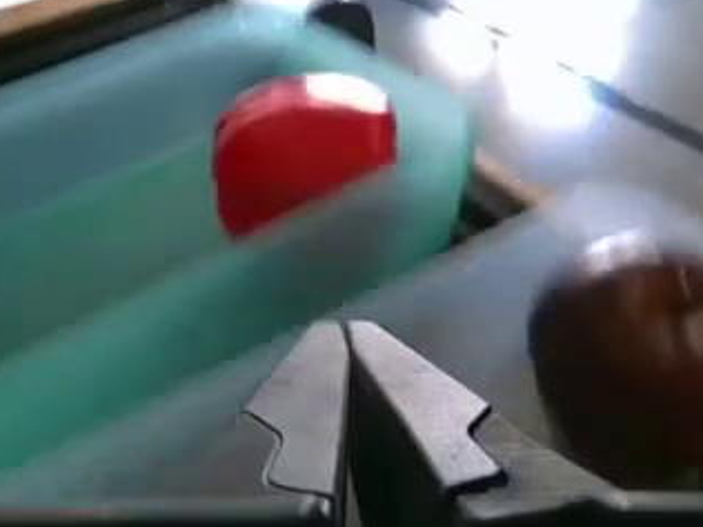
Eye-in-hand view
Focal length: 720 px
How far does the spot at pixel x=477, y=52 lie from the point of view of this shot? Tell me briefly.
Looks like 235.7 centimetres.
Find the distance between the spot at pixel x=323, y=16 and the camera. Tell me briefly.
46.6 centimetres or so.
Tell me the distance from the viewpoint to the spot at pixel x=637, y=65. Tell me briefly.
Estimated at 219.9 centimetres.
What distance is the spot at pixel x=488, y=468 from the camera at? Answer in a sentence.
It's about 6.5 centimetres away.
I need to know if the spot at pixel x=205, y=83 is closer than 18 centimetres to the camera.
nope
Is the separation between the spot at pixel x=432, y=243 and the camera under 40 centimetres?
yep
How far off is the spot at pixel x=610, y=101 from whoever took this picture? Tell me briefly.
About 205.6 centimetres.
